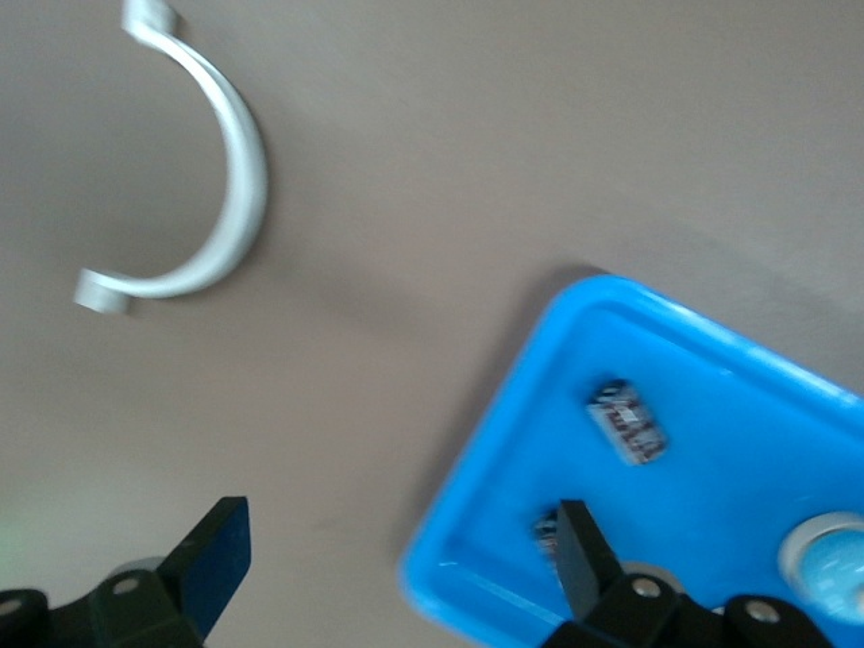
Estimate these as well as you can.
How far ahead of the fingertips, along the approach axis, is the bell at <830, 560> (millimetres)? 148 millimetres
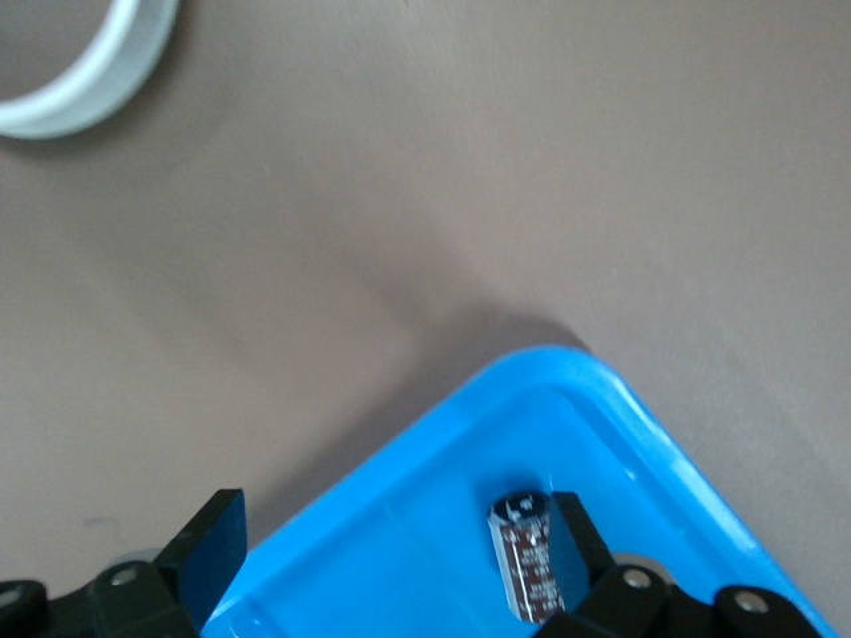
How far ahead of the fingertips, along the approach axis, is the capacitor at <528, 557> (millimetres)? 41 millimetres
